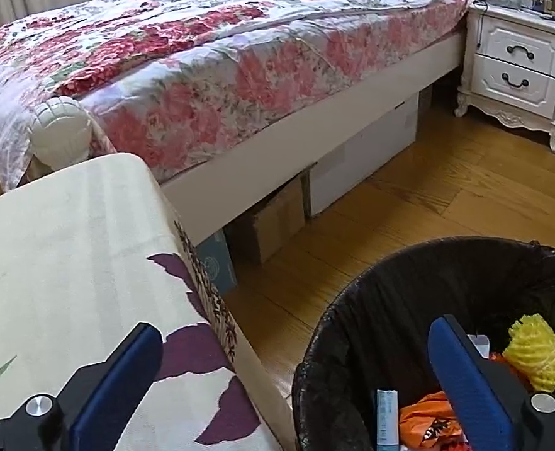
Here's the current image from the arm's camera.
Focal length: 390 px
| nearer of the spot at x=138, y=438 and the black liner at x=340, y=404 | the spot at x=138, y=438 |
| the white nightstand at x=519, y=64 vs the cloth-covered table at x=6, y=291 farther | the white nightstand |
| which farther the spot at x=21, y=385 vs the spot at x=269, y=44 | the spot at x=269, y=44 |
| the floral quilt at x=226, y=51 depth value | 0.651 meters |
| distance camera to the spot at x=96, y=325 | 0.183 meters |
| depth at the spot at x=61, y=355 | 0.168 meters |
